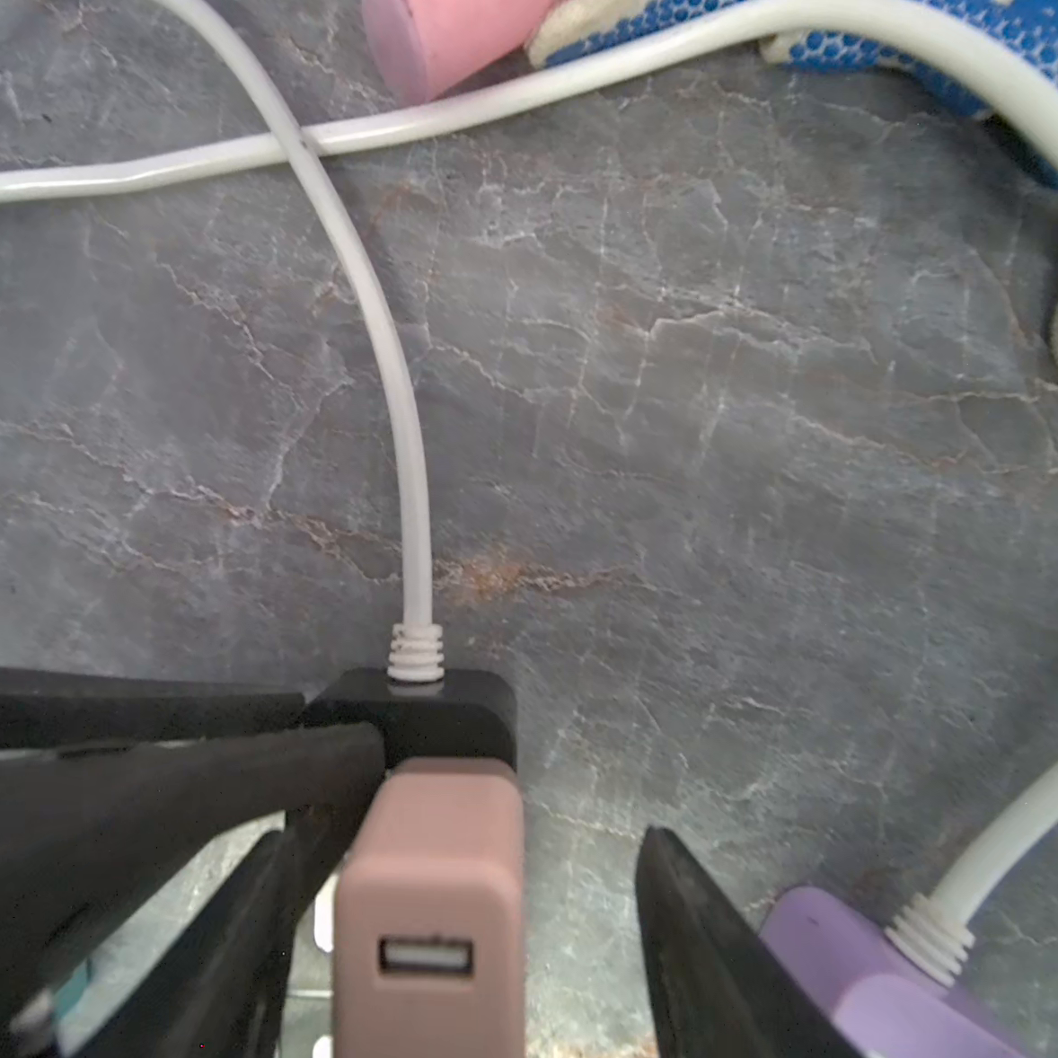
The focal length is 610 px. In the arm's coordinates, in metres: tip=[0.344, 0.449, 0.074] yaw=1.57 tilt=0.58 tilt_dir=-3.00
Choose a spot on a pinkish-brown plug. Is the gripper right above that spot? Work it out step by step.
Pinkish-brown plug: pixel (435, 887)
Spot straight below the gripper: (458, 865)
Gap right in the picture ~ -0.002 m
Gap up in the picture ~ 0.003 m
Picture right, in the arm's axes = (cos(yaw), sin(yaw)) = (cos(1.57), sin(1.57)) = (0.001, 1.000)
Picture up, in the arm's axes = (-sin(yaw), cos(yaw)) = (-1.000, 0.001)
Move = gap right * picture right + gap up * picture up = -0.002 * (0.001, 1.000) + 0.003 * (-1.000, 0.001) = (-0.003, -0.002) m
Goal = tip + move = (0.344, 0.449) + (-0.003, -0.002) = (0.341, 0.447) m
Distance to move = sqrt((-0.003)**2 + (-0.002)**2) = 0.004 m
Lined up (within 0.02 m)? 0.004 < 0.02, so yes
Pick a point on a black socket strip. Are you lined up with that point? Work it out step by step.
Black socket strip: pixel (435, 719)
Spot straight below the gripper: (458, 865)
Gap right in the picture ~ -0.008 m
Gap up in the picture ~ 0.014 m
Picture right, in the arm's axes = (cos(yaw), sin(yaw)) = (cos(1.57), sin(1.57)) = (0.001, 1.000)
Picture up, in the arm's axes = (-sin(yaw), cos(yaw)) = (-1.000, 0.001)
Move = gap right * picture right + gap up * picture up = -0.008 * (0.001, 1.000) + 0.014 * (-1.000, 0.001) = (-0.014, -0.008) m
Goal = tip + move = (0.344, 0.449) + (-0.014, -0.008) = (0.330, 0.441) m
Distance to move = sqrt((-0.014)**2 + (-0.008)**2) = 0.016 m
Lined up (within 0.02 m)? 0.016 < 0.02, so yes
